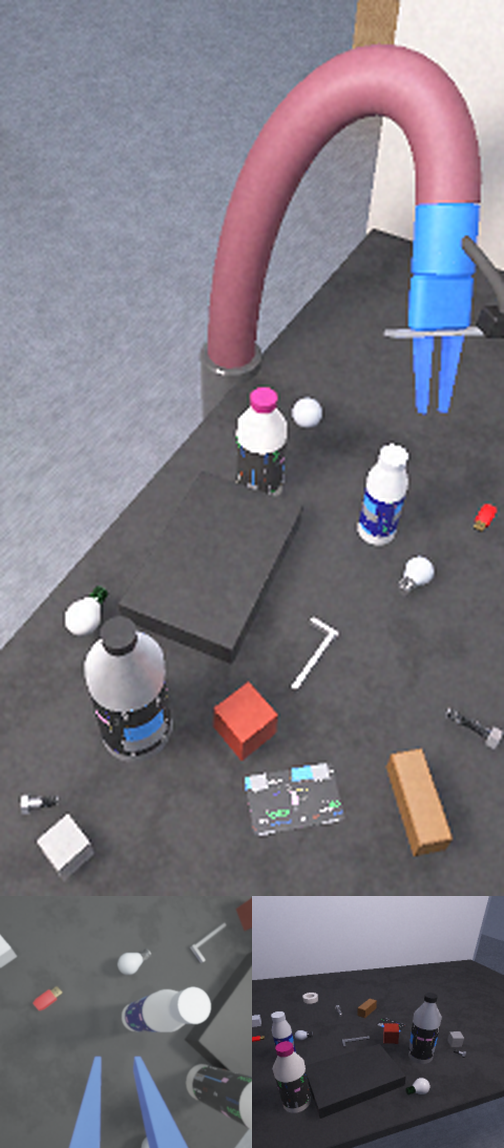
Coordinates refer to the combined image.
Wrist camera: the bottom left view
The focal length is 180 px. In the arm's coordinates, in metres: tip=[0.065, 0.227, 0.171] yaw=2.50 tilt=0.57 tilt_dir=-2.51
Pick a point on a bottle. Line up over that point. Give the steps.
Bottle: pixel (166, 1010)
Going straight down, the gripper lands at: (92, 1046)
Error right in the image: about 0.054 m
Error up in the image: about 0.041 m
Image right, in the arm's axes = (cos(yaw), sin(yaw)) = (cos(2.50), sin(2.50)) = (-0.801, 0.598)
Image up, in the arm's axes = (-sin(yaw), cos(yaw)) = (-0.598, -0.801)
Move = error right * image right + error up * image up = 0.054 * (-0.801, 0.598) + 0.041 * (-0.598, -0.801) = (-0.068, -0.001) m
Goal = tip + move = (0.065, 0.227) + (-0.068, -0.001) = (-0.003, 0.226) m
Length of the move = sqrt((-0.068)^2 + (-0.001)^2) = 0.068 m
Lined up to begin with (within 0.02 m)? 0.068 >= 0.02, so no
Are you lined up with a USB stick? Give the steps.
USB stick: pixel (47, 998)
Going straight down, the gripper lands at: (92, 1046)
Error right in the image: about -0.065 m
Error up in the image: about 0.069 m
Image right, in the arm's axes = (cos(yaw), sin(yaw)) = (cos(2.50), sin(2.50)) = (-0.801, 0.598)
Image up, in the arm's axes = (-sin(yaw), cos(yaw)) = (-0.598, -0.801)
Move = error right * image right + error up * image up = -0.065 * (-0.801, 0.598) + 0.069 * (-0.598, -0.801) = (0.011, -0.094) m
Goal = tip + move = (0.065, 0.227) + (0.011, -0.094) = (0.076, 0.133) m
Length of the move = sqrt(0.011^2 + (-0.094)^2) = 0.095 m
Lined up (within 0.02 m)? 0.095 >= 0.02, so no
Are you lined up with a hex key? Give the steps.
Hex key: pixel (204, 940)
Going straight down, the gripper lands at: (92, 1046)
Error right in the image: about 0.193 m
Error up in the image: about 0.178 m
Image right, in the arm's axes = (cos(yaw), sin(yaw)) = (cos(2.50), sin(2.50)) = (-0.801, 0.598)
Image up, in the arm's axes = (-sin(yaw), cos(yaw)) = (-0.598, -0.801)
Move = error right * image right + error up * image up = 0.193 * (-0.801, 0.598) + 0.178 * (-0.598, -0.801) = (-0.261, -0.027) m
Goal = tip + move = (0.065, 0.227) + (-0.261, -0.027) = (-0.196, 0.200) m
Length of the move = sqrt((-0.261)^2 + (-0.027)^2) = 0.262 m
Lined up (within 0.02 m)? 0.262 >= 0.02, so no
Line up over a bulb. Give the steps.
Bulb: pixel (132, 961)
Going straight down, the gripper lands at: (92, 1046)
Error right in the image: about 0.053 m
Error up in the image: about 0.121 m
Image right, in the arm's axes = (cos(yaw), sin(yaw)) = (cos(2.50), sin(2.50)) = (-0.801, 0.598)
Image up, in the arm's axes = (-sin(yaw), cos(yaw)) = (-0.598, -0.801)
Move = error right * image right + error up * image up = 0.053 * (-0.801, 0.598) + 0.121 * (-0.598, -0.801) = (-0.115, -0.065) m
Goal = tip + move = (0.065, 0.227) + (-0.115, -0.065) = (-0.050, 0.162) m
Length of the move = sqrt((-0.115)^2 + (-0.065)^2) = 0.132 m
Lined up to begin with (within 0.02 m)? 0.132 >= 0.02, so no
